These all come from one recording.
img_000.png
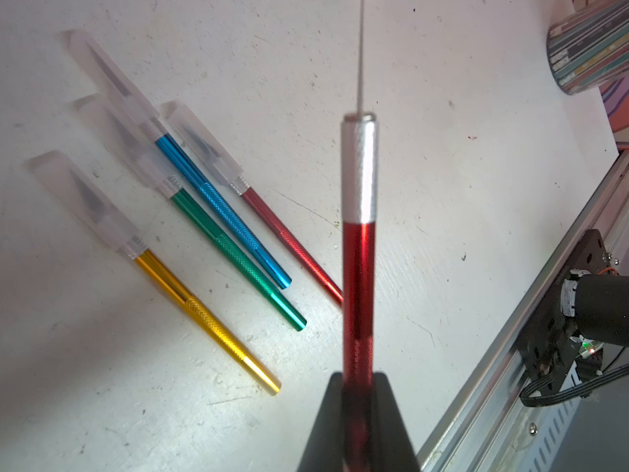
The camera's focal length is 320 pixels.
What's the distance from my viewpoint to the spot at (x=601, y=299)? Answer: About 27.2 centimeters.
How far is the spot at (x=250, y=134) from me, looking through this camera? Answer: About 18.1 centimeters.
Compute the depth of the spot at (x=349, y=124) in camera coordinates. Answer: About 6.1 centimeters.
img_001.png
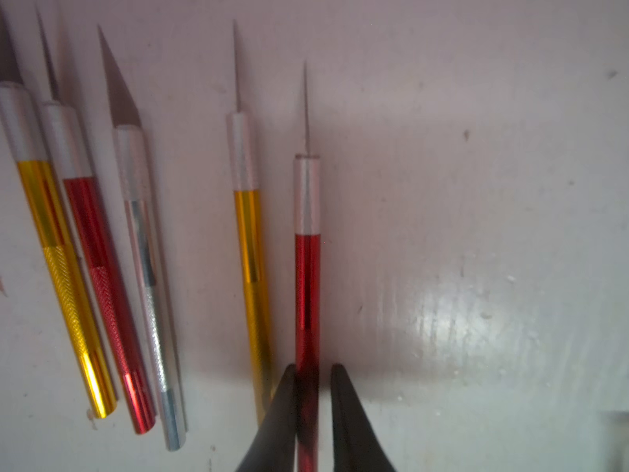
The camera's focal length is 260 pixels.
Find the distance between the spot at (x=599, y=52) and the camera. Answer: About 6.4 centimeters.
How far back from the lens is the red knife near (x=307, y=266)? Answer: About 8.1 centimeters.
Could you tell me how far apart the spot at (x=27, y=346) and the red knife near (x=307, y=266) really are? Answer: About 12.4 centimeters.
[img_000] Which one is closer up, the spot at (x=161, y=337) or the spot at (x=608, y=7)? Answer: The spot at (x=161, y=337).
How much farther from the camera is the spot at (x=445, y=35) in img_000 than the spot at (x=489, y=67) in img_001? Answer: 18.7 centimeters.
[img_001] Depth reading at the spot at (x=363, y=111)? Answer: About 7.3 centimeters.
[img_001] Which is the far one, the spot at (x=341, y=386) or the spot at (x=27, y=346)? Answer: The spot at (x=27, y=346).
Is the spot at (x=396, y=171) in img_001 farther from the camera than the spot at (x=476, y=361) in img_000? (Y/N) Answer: N.
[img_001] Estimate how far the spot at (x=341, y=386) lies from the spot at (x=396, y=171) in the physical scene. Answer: About 6.3 centimeters.
